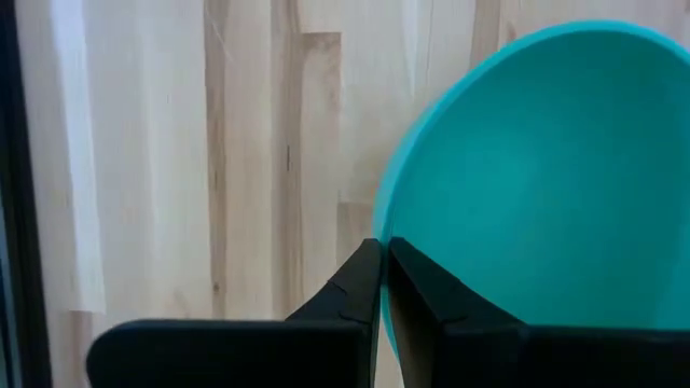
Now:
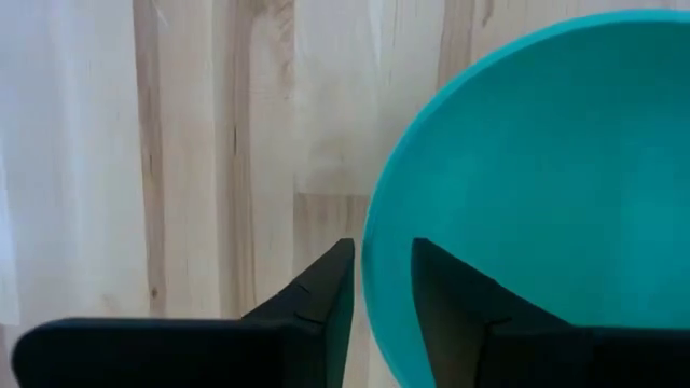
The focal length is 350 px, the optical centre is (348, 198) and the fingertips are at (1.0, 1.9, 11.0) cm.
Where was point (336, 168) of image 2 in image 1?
[374, 182]
